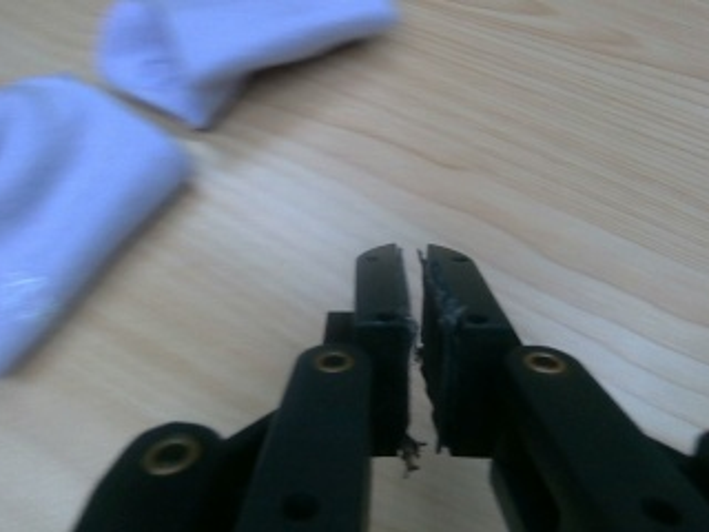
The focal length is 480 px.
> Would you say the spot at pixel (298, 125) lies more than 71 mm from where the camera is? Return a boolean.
true
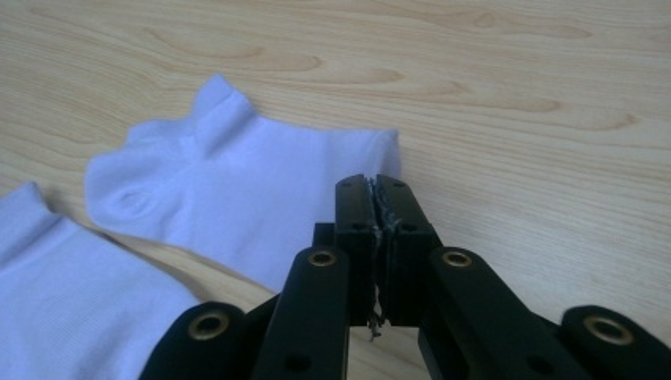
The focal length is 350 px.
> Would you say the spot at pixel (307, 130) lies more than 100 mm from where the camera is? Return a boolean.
true
